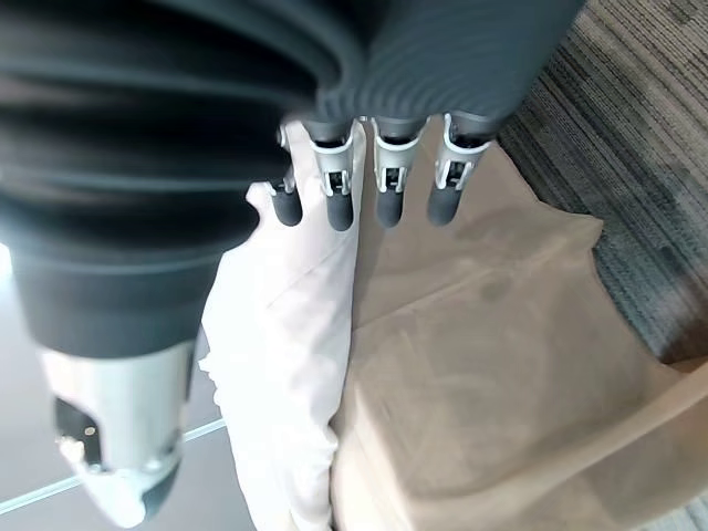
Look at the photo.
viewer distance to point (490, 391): 32.2 cm
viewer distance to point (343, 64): 6.0 cm
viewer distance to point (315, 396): 32.8 cm
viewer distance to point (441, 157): 12.5 cm
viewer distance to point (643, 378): 34.1 cm
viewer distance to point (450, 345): 33.2 cm
